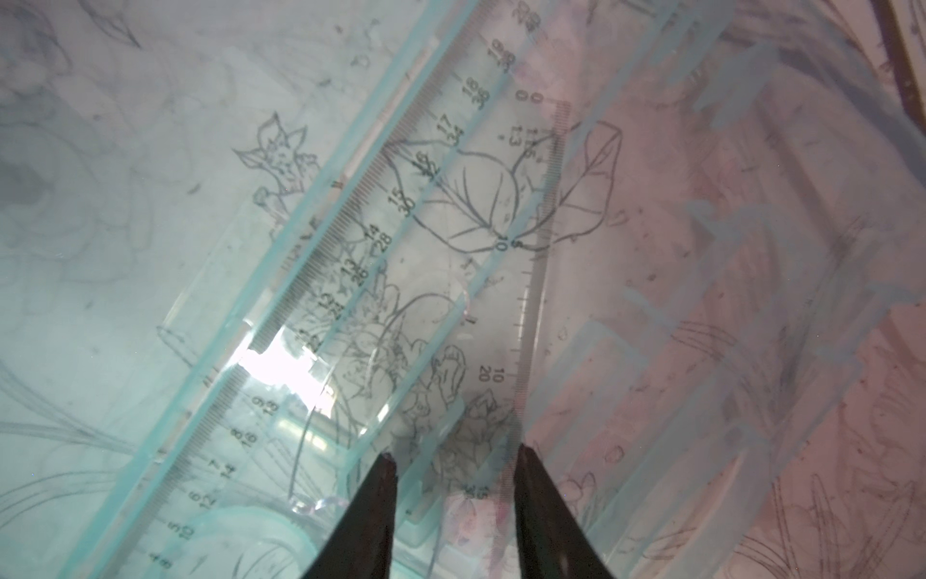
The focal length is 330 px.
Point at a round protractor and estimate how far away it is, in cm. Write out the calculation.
Location: (246, 541)
Opposite edges: (171, 542), (312, 542)
Size in pixels = 312 − 171 = 141 px
Physical size ≈ 4.1 cm
Distance from the camera = focal length × physical size ÷ size in pixels = 330 × 4.1 ÷ 141 = 9.6 cm
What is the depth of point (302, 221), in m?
0.088
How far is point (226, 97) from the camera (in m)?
0.083
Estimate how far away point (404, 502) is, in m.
0.102
